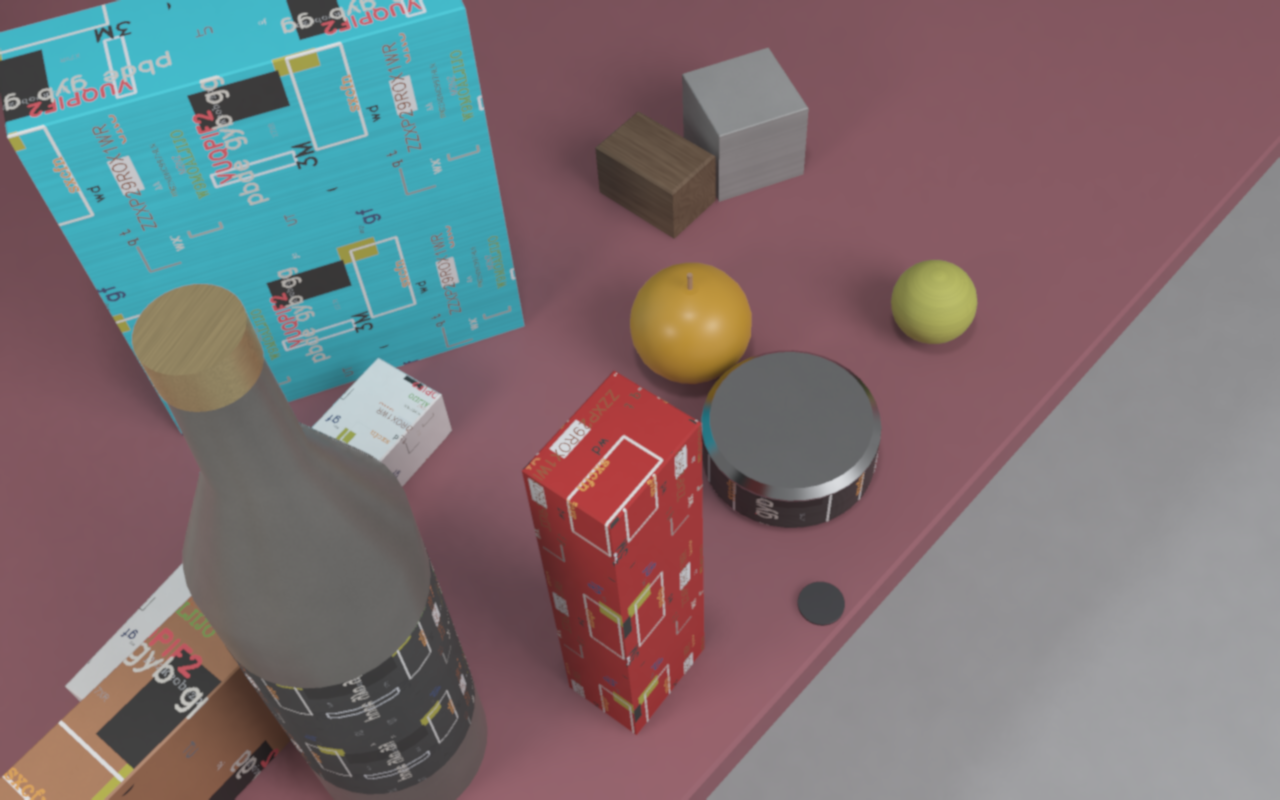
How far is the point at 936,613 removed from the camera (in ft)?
5.00

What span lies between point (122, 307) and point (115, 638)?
0.480ft

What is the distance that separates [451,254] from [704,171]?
157 millimetres

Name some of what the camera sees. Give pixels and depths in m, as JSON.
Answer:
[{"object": "box", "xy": [623, 546], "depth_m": 0.474}, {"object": "ball", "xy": [934, 301], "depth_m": 0.689}]

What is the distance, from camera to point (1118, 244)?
754 mm

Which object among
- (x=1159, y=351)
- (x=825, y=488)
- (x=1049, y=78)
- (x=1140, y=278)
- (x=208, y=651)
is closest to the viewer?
(x=208, y=651)

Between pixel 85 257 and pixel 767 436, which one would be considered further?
pixel 767 436

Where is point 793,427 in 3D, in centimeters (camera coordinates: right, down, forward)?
(7.2, 1.3, 65.6)

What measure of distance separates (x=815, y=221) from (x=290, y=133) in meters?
0.31

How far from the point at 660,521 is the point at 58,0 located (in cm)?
63.9

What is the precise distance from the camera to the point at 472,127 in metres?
0.61

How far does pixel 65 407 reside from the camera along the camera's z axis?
0.72m

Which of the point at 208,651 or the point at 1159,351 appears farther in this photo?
the point at 1159,351

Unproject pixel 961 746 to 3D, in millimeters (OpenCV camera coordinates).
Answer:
(332, 357, 1440)

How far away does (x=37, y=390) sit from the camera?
0.73m

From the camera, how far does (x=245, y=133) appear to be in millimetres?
573

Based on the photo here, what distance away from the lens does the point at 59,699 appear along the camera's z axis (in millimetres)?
633

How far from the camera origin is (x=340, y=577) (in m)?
0.43
